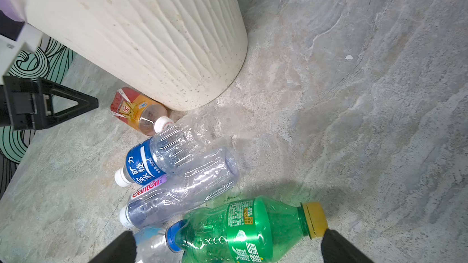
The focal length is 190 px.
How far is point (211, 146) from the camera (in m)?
0.304
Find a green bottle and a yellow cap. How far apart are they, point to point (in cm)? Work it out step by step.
Green bottle: pixel (247, 232), depth ≈ 18.2 cm
Yellow cap: pixel (316, 221), depth ≈ 17.8 cm
Difference in the image plane ≈ 6.5 cm
Depth difference = 18.2 − 17.8 = 0.4 cm
Straight-line distance = √(difference in the image plane² + depth difference²) = √(6.5² + 0.4²) = 6.5 cm
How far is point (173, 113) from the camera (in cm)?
36.7
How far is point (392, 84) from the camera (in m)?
0.231
